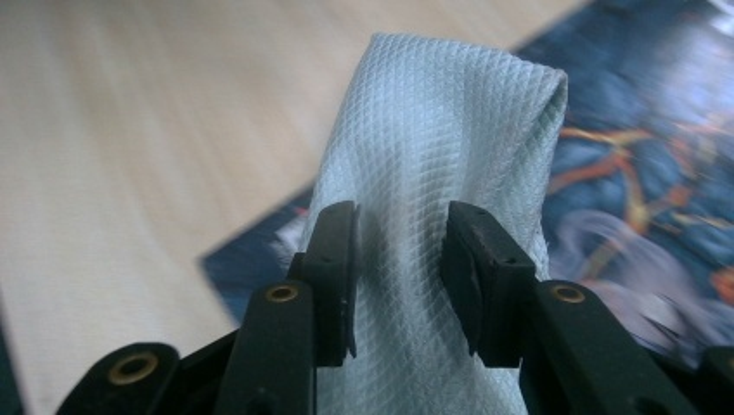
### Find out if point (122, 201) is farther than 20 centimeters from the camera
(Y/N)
N

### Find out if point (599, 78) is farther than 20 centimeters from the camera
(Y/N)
N

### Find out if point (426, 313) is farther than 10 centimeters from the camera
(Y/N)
N

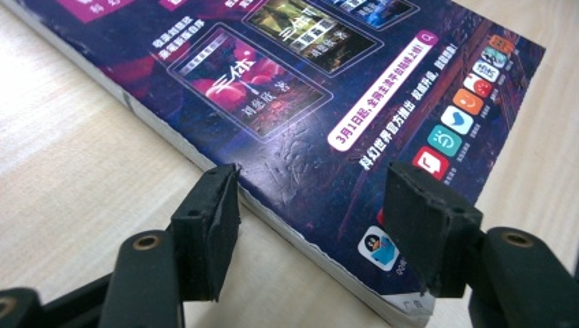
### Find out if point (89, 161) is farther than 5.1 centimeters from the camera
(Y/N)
Y

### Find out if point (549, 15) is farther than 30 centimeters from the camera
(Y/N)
N

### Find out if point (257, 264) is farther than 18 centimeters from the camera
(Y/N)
N

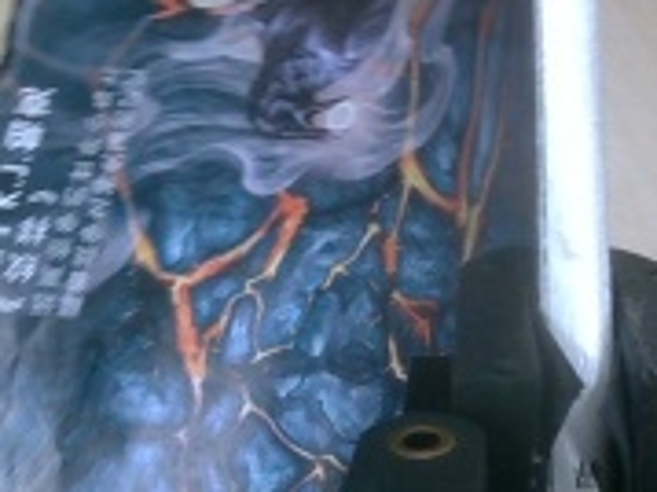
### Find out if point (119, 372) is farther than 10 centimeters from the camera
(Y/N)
Y

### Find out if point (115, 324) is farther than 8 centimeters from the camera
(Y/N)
Y

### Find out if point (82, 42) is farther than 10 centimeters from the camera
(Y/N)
Y

